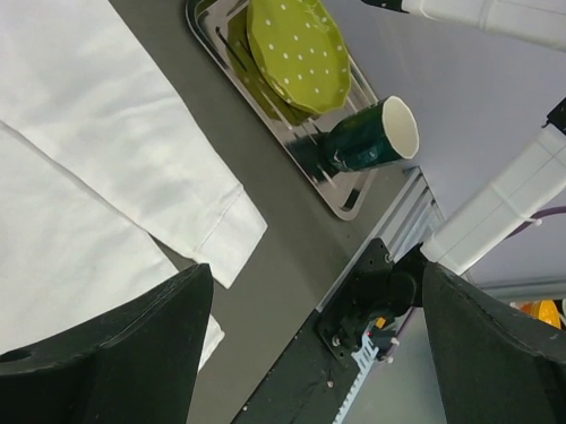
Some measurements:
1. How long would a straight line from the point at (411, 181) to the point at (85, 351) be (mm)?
763 millimetres
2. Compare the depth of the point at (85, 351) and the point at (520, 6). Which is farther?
The point at (520, 6)
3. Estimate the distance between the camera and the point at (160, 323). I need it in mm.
103 millimetres
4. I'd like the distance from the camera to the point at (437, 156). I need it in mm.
786 millimetres
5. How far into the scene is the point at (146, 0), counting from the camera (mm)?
471 millimetres
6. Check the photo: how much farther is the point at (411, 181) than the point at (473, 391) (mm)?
693 millimetres
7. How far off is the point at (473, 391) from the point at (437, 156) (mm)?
744 millimetres
